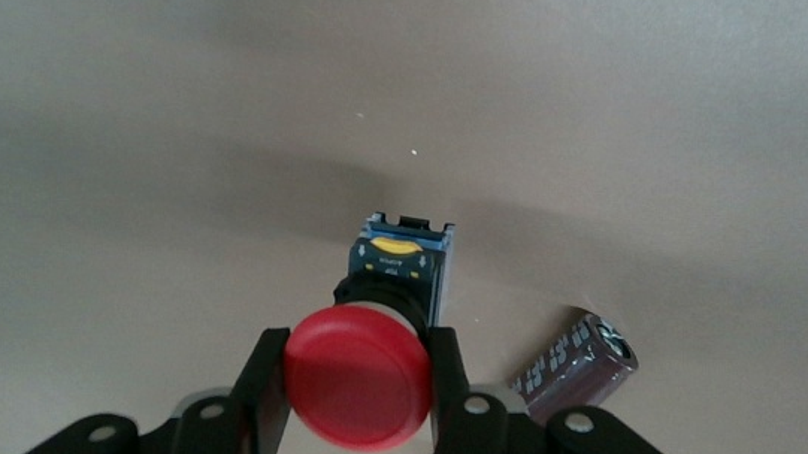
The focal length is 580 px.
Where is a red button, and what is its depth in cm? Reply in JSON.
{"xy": [356, 366], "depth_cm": 13.7}
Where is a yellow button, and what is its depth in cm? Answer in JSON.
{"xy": [393, 247], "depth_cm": 17.4}
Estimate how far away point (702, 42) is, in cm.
22.3
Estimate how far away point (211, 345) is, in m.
0.29
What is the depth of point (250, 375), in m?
0.13
